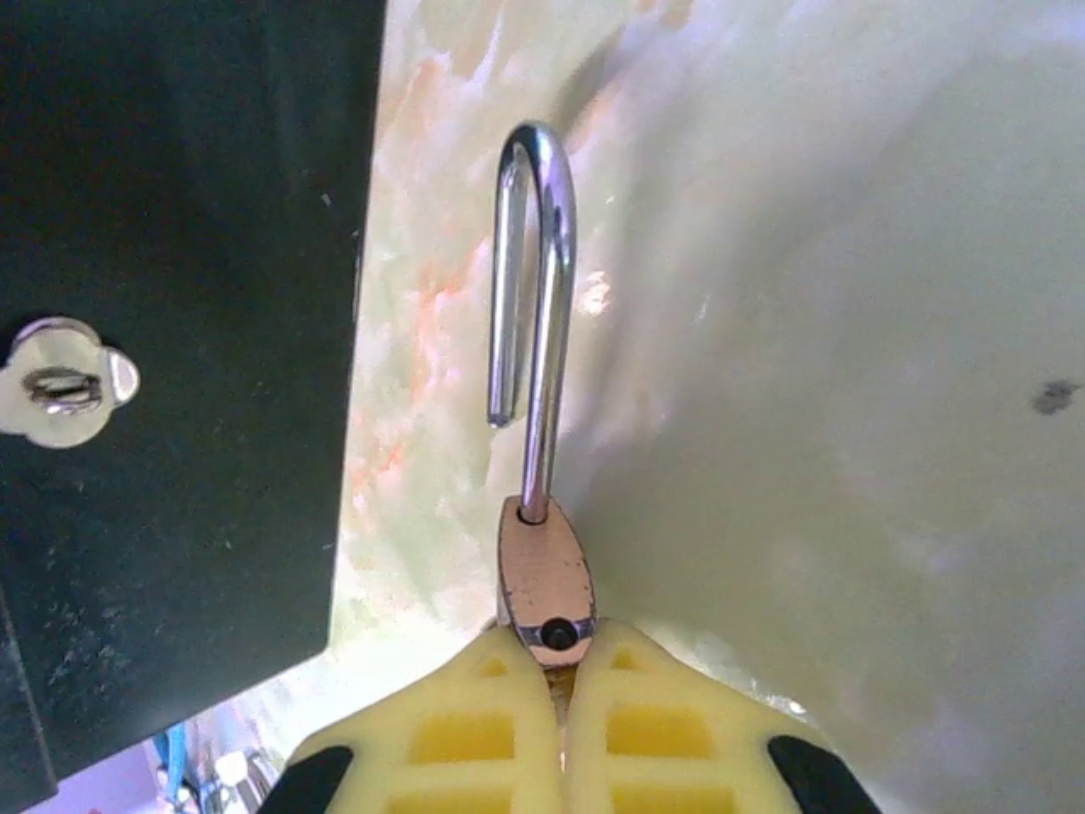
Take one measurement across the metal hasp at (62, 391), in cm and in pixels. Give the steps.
Actual size: about 2.2 cm
Endpoints: (37, 443), (93, 331)
Apparent size = sqrt((93 - 37)^2 + (443 - 331)^2) = 125 px
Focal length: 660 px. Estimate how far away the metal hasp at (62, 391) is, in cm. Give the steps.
Distance from the camera = focal length * actual size / apparent size = 660 * 2.2 / 125 = 11.6 cm
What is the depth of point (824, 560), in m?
0.080
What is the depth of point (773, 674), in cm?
8.9
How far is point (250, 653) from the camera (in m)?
0.182
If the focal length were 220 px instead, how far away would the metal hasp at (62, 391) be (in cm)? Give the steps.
Distance from the camera = focal length * actual size / apparent size = 220 * 2.2 / 125 = 3.9 cm
